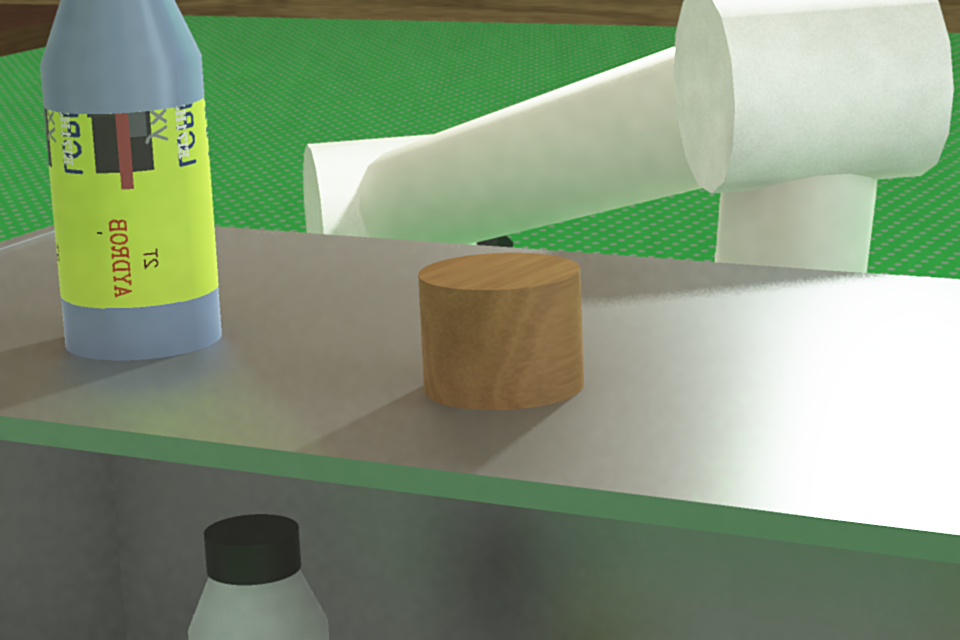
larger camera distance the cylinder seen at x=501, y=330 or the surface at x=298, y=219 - the surface at x=298, y=219
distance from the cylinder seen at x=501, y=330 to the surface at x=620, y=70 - 329 millimeters
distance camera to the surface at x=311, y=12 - 4539 millimeters
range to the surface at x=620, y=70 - 891 millimeters
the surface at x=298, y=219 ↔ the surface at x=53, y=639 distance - 1829 millimeters
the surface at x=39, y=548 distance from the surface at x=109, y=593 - 49 millimeters
